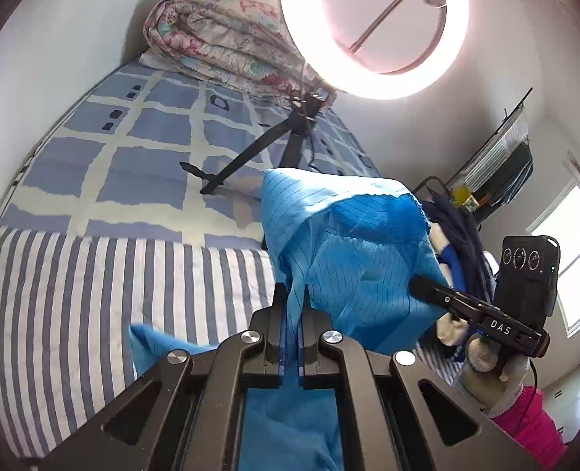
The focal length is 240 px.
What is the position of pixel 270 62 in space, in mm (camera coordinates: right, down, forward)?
(-62, -542, 590)

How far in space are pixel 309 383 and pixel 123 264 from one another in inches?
8.28

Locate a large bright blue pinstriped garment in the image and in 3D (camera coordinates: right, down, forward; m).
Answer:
[349, 257], at (0.037, 0.014, 0.141)

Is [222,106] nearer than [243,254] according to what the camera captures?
No

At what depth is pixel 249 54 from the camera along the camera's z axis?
0.548 metres

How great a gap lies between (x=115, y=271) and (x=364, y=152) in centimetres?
98.8

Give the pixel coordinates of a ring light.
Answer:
(372, 43)

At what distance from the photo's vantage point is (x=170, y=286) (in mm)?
208

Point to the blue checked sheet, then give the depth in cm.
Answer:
(136, 158), 28.3 cm

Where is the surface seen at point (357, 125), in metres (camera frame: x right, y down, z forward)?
(0.462, -0.746, 1.433)

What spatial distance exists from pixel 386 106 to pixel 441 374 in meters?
1.571

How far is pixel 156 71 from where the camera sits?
0.481 metres

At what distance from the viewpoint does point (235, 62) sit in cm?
55.3

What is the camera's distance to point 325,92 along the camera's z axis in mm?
744

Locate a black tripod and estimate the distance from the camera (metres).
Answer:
(251,152), 0.280 metres

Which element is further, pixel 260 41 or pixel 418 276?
pixel 260 41

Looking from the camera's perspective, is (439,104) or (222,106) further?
(439,104)

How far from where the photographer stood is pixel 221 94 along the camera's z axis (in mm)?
562

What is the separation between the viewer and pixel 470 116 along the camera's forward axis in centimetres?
144.0

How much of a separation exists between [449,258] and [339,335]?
0.390 m

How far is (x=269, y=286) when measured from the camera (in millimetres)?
274

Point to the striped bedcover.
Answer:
[78, 295]
